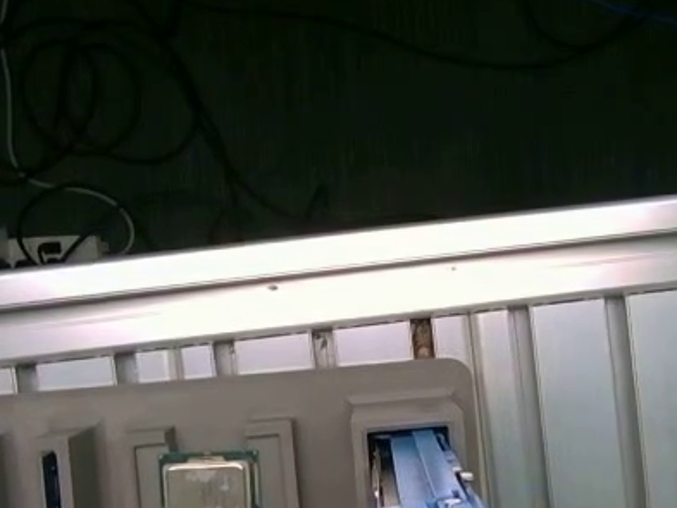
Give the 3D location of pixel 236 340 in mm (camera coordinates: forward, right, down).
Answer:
(278, -40, 35)

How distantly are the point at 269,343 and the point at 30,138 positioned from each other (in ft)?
3.416

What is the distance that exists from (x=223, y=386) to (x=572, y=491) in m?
0.148

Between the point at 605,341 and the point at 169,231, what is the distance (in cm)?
95.9

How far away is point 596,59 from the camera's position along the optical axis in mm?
1106

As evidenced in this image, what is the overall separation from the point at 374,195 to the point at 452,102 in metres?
0.197

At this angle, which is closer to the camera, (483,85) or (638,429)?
(638,429)

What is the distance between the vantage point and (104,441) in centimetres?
26.8

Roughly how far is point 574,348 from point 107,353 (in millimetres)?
189

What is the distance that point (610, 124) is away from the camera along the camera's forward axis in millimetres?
1098

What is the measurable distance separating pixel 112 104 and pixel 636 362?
1063 millimetres

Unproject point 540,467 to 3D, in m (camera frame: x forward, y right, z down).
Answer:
(0.265, 0.082, 0.087)

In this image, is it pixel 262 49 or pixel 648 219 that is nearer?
pixel 648 219

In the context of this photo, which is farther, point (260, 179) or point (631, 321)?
point (260, 179)

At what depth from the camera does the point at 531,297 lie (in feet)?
0.888

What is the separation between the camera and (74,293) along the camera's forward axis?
0.283 metres

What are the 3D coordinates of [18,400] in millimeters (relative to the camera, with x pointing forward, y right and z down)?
(275, -125, 58)

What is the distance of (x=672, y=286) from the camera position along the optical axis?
267 millimetres

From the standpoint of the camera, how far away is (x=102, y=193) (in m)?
1.160

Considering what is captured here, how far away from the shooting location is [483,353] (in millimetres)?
271

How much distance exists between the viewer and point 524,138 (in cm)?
110.7
